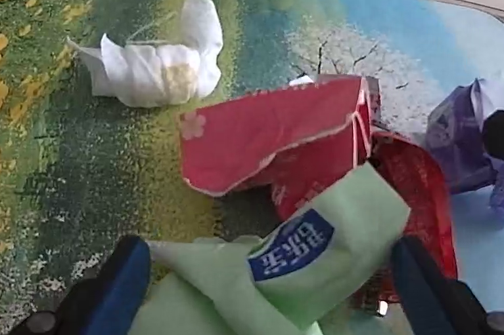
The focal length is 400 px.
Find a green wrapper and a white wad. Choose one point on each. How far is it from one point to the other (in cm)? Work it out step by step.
Green wrapper: pixel (250, 308), depth ≈ 10.9 cm
White wad: pixel (159, 65), depth ≈ 17.6 cm
Offset across the image ≈ 9.3 cm
Depth offset = 17.6 - 10.9 = 6.7 cm
Straight-line distance = √(offset across the image² + depth offset²) = √(9.3² + 6.7²) = 11.5 cm
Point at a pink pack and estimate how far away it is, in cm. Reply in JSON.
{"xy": [276, 137], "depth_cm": 13.5}
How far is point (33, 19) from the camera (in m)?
0.234
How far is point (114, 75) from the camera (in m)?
0.171
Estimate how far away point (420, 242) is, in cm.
10.5
